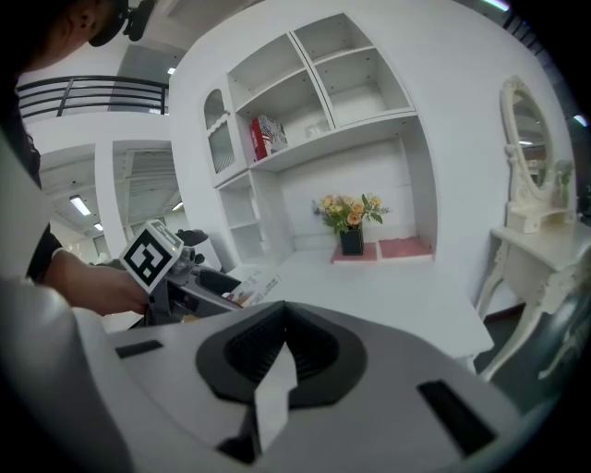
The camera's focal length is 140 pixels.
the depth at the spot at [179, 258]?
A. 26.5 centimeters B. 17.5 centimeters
B
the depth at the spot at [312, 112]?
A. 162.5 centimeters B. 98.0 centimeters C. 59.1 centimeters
C
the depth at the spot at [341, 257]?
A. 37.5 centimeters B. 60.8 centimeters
B
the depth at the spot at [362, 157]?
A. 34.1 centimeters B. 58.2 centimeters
B
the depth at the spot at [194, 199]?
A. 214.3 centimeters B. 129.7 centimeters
B
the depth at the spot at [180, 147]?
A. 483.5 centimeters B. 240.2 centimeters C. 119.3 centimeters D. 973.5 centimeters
C
